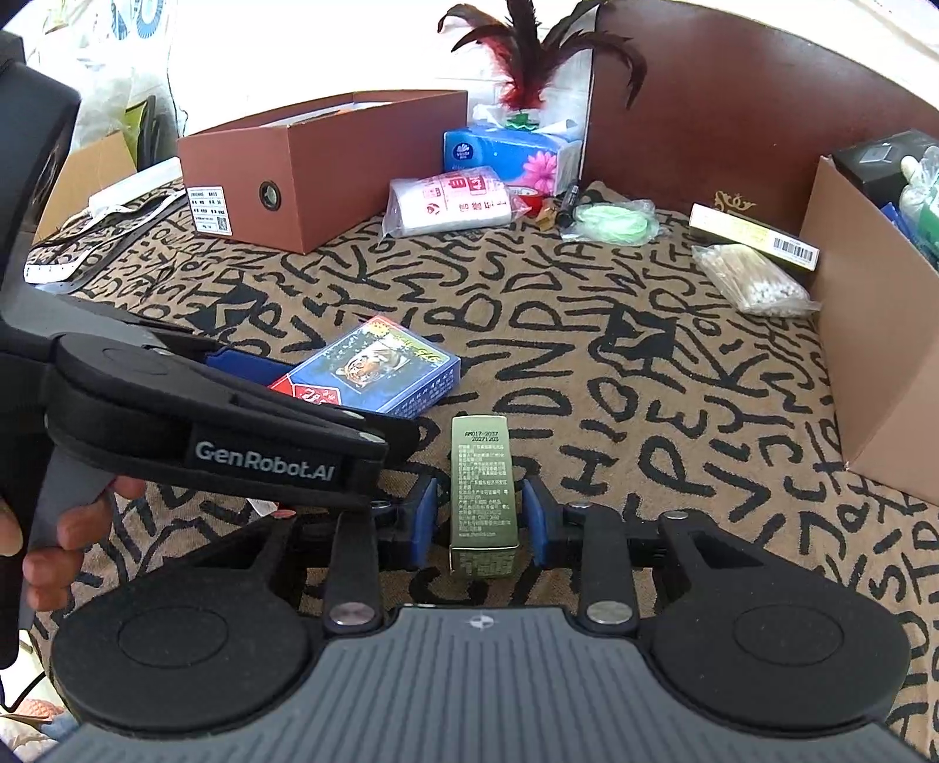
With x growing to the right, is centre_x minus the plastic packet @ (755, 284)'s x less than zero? yes
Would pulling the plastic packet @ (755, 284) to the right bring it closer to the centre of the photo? no
